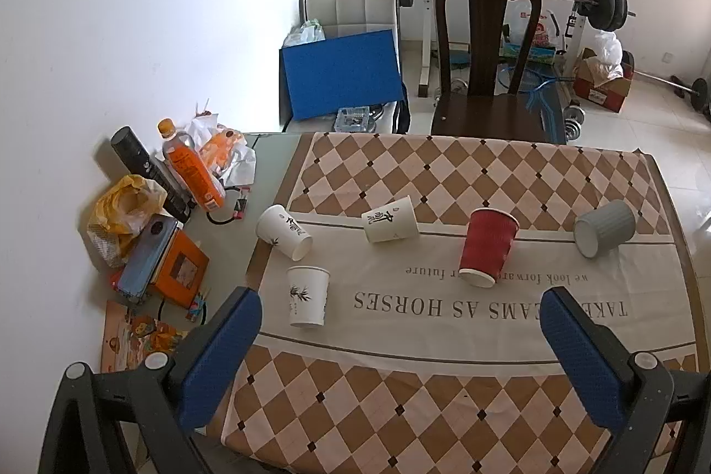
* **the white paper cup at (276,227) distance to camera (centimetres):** 55
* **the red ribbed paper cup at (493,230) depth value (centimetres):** 52
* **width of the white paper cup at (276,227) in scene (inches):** 2
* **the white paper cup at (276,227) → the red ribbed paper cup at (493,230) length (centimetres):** 36
